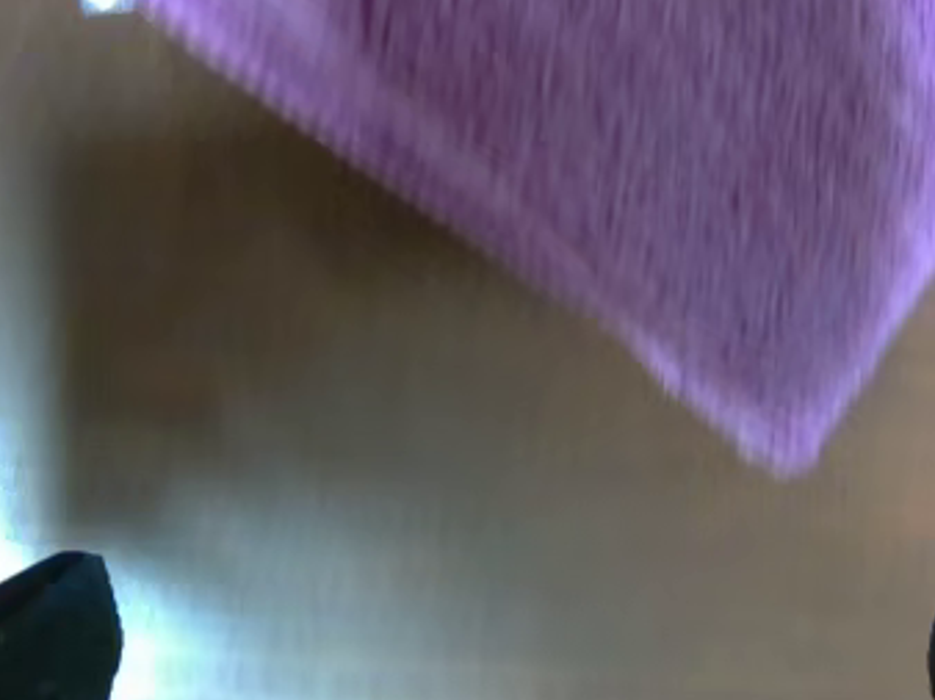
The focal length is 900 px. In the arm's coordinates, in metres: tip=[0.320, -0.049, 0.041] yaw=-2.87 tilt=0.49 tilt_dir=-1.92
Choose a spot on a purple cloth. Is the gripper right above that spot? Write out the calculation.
Purple cloth: at (695, 23)
Where the gripper would land: (411, 474)
Error right in the picture ≈ 0.026 m
Error up in the picture ≈ 0.065 m
Picture right, in the arm's axes = (cos(yaw), sin(yaw)) = (cos(-2.87), sin(-2.87)) = (-0.963, -0.268)
Picture up, in the arm's axes = (-sin(yaw), cos(yaw)) = (0.268, -0.963)
Move = error right * picture right + error up * picture up = 0.026 * (-0.963, -0.268) + 0.065 * (0.268, -0.963) = (-0.008, -0.070) m
Target = tip + move = (0.320, -0.049) + (-0.008, -0.070) = (0.312, -0.119) m
Distance to move = sqrt((-0.008)^2 + (-0.070)^2) = 0.070 m
Lined up (within 0.02 m)? 0.070 >= 0.02, so no
